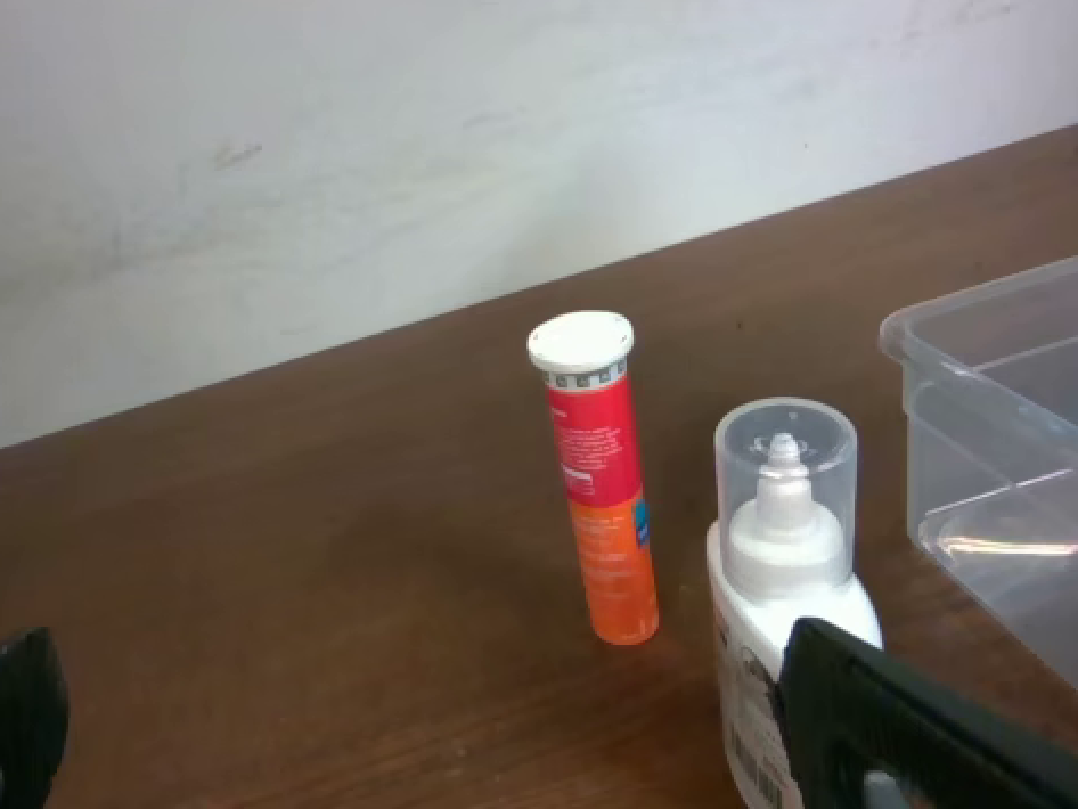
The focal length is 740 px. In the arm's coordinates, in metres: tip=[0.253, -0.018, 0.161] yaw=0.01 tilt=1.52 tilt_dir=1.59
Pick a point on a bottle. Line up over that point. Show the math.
Bottle: at (778, 543)
Where the gripper would land: below the image
Gap right in the image ≈ 0.073 m
Gap up in the image ≈ 0.072 m
Image right, in the arm's axes = (cos(yaw), sin(yaw)) = (cos(0.01), sin(0.01)) = (1.000, 0.010)
Image up, in the arm's axes = (-sin(yaw), cos(yaw)) = (-0.010, 1.000)
Move = gap right × image right + gap up × image up = 0.073 × (1.000, 0.010) + 0.072 × (-0.010, 1.000) = (0.072, 0.073) m
New position = tip + move = (0.253, -0.018) + (0.072, 0.073) = (0.325, 0.055) m
Distance to move = √(0.072² + 0.073²) = 0.103 m
Lined up before the move (within 0.02 m)? 0.103 ≥ 0.02, so no
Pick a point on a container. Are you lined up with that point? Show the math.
Container: at (580, 342)
Where the gripper would land: below the image
Gap right in the image ≈ 0.042 m
Gap up in the image ≈ 0.154 m
Image right, in the arm's axes = (cos(yaw), sin(yaw)) = (cos(0.01), sin(0.01)) = (1.000, 0.010)
Image up, in the arm's axes = (-sin(yaw), cos(yaw)) = (-0.010, 1.000)
Move = gap right × image right + gap up × image up = 0.042 × (1.000, 0.010) + 0.154 × (-0.010, 1.000) = (0.040, 0.154) m
New position = tip + move = (0.253, -0.018) + (0.040, 0.154) = (0.293, 0.136) m
Distance to move = √(0.040² + 0.154²) = 0.159 m
Lined up (within 0.02 m)? 0.159 ≥ 0.02, so no
